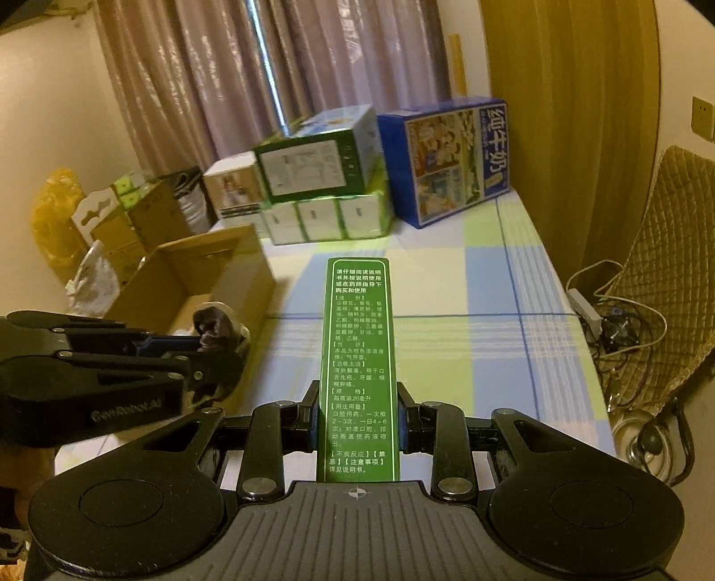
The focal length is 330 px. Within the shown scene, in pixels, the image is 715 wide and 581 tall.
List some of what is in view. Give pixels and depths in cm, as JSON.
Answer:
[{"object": "green mouth-spray box", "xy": [359, 358], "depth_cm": 12.4}]

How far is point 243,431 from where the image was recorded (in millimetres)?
88

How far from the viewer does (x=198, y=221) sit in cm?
163.8

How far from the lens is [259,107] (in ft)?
4.671

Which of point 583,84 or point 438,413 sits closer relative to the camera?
point 438,413

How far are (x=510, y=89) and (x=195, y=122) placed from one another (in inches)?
61.77

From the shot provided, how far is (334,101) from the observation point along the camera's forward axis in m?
1.378

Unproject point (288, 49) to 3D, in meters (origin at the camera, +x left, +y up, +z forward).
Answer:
(0.310, 1.207, 1.184)

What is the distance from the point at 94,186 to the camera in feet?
4.813

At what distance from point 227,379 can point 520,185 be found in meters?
0.824

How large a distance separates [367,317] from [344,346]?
0.016 meters

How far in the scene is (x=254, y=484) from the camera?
5.8cm

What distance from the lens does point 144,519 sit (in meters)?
0.040

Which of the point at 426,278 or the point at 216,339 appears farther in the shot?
the point at 426,278

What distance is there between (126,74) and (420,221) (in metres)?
2.073

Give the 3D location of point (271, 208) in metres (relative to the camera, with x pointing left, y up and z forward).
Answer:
(0.173, 0.208, 0.651)

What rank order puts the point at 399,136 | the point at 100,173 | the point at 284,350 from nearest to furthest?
the point at 284,350 → the point at 399,136 → the point at 100,173

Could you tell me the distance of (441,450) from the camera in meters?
0.071
